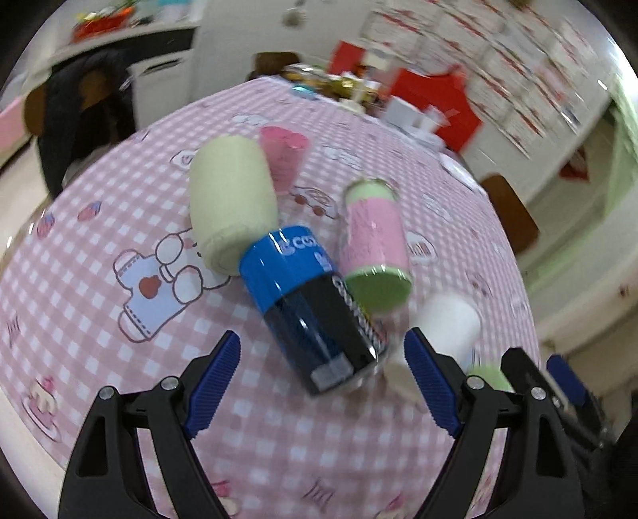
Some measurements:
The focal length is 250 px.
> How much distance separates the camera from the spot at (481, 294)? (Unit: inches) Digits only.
13
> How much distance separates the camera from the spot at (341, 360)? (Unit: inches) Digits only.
5
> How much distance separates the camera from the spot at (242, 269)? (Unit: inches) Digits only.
7
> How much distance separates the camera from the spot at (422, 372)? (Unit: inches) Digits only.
4
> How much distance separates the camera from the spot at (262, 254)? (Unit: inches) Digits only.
6
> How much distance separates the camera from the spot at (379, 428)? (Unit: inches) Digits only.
7
